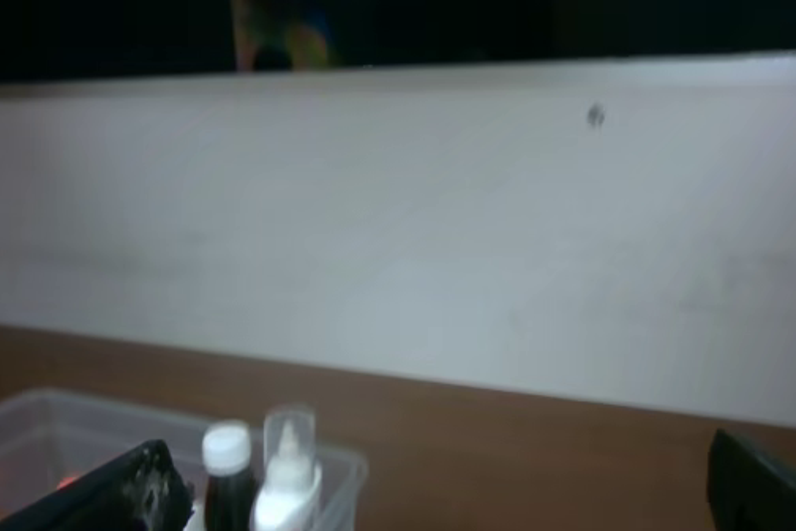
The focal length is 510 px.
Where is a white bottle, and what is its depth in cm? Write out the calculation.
Position in the image: (285, 512)
Endpoints: (262, 484), (319, 491)
Size in pixels = sqrt((319 - 262)^2 + (491 - 484)^2) = 57 px
True size: about 3.5 cm
Depth = focal length * true size / size in pixels = 510 * 3.5 / 57 = 31.3 cm
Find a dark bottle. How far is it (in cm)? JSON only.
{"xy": [231, 492], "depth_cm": 34.0}
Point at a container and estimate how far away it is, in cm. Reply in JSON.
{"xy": [0, 457], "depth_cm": 41.1}
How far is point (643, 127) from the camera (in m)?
0.55
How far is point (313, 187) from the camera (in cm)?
67.2
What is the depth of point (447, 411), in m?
0.61
